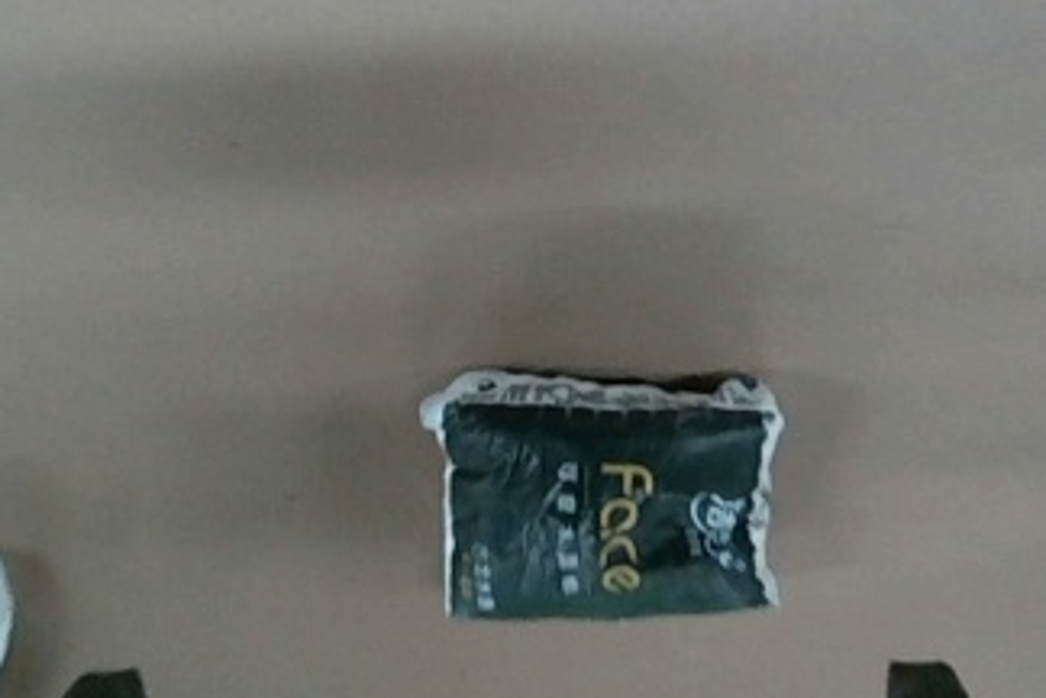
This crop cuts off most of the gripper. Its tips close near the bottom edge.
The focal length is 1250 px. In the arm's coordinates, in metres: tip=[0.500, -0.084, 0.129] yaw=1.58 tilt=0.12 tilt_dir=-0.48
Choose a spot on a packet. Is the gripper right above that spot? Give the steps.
Packet: pixel (611, 496)
Spot straight below the gripper: (576, 394)
Offset right in the picture: about 0.008 m
Offset up in the picture: about -0.019 m
Picture right, in the arm's axes = (cos(yaw), sin(yaw)) = (cos(1.58), sin(1.58)) = (-0.009, 1.000)
Picture up, in the arm's axes = (-sin(yaw), cos(yaw)) = (-1.000, -0.009)
Move = offset right * picture right + offset up * picture up = 0.008 * (-0.009, 1.000) + (-0.019) * (-1.000, -0.009) = (0.019, 0.008) m
New position = tip + move = (0.500, -0.084) + (0.019, 0.008) = (0.519, -0.076) m
Distance to move = sqrt(0.019^2 + 0.008^2) = 0.021 m
Lined up (within 0.02 m)? 0.021 >= 0.02, so no
